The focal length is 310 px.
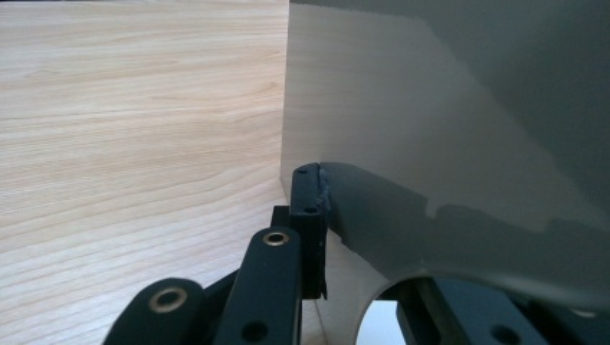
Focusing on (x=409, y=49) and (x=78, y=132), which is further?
(x=78, y=132)

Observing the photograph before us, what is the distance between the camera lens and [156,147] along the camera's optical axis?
19.8 centimetres

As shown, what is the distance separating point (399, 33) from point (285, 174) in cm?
11.9

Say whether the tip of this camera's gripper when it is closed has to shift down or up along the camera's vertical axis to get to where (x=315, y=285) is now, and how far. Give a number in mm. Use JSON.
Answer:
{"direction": "down", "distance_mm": 22}

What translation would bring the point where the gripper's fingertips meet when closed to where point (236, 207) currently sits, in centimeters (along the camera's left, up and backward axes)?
(4.7, -1.1, -5.8)

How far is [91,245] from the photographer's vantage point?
0.481 feet

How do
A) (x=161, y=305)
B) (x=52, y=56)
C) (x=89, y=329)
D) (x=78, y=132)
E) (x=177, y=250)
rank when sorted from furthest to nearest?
(x=52, y=56) > (x=78, y=132) > (x=177, y=250) > (x=89, y=329) > (x=161, y=305)

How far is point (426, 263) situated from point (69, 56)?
0.328 meters

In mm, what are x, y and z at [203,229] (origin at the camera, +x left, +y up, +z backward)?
(52, -29, -159)

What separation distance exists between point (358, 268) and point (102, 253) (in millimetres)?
124

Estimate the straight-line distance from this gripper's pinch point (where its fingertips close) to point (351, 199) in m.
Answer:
0.026

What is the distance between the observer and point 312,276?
83 mm

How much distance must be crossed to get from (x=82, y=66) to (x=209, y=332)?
11.21 inches

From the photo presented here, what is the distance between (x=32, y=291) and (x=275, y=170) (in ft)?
0.414

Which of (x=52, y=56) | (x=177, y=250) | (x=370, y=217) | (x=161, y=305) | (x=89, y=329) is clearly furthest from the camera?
(x=52, y=56)

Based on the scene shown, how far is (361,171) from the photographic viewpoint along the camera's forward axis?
3.27 inches

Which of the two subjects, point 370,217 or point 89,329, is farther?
point 89,329

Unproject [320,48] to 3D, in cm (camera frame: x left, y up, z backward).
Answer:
(-0.5, 4.2, -10.5)

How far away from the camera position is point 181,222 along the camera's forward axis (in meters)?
0.161

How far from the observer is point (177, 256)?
14.7cm

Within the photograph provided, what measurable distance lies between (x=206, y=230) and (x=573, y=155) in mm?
149

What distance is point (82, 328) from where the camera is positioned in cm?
12.1

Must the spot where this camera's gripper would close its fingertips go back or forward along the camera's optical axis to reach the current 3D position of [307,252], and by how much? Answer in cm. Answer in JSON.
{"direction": "back", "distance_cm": 3.1}

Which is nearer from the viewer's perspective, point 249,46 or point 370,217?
point 370,217

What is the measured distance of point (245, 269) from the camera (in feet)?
0.217

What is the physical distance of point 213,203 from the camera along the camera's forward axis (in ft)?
0.563

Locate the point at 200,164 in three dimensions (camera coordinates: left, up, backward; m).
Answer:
(0.064, 0.005, -0.191)
